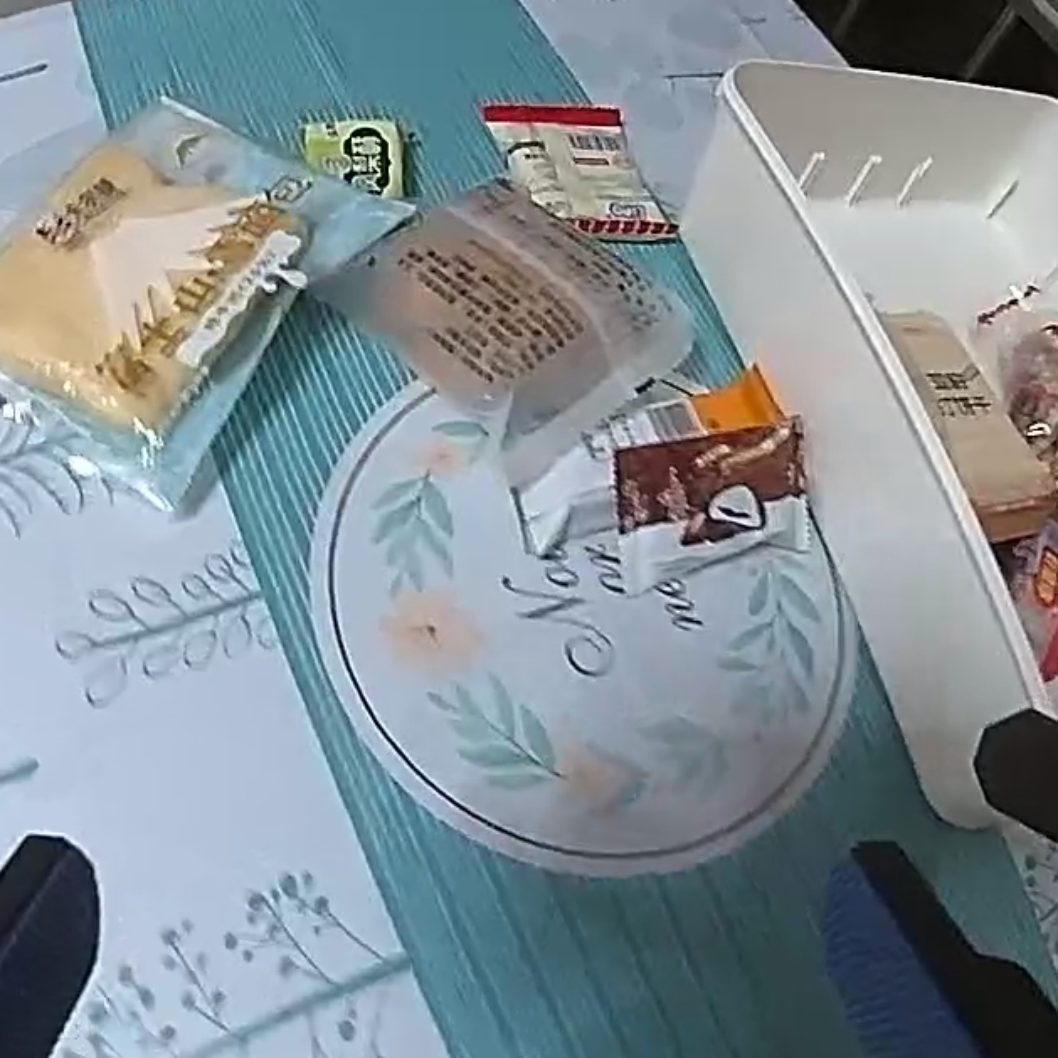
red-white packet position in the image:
(582, 165)
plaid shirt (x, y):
not visible
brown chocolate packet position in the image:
(708, 481)
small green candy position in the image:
(359, 157)
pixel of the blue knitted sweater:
no blue knitted sweater visible
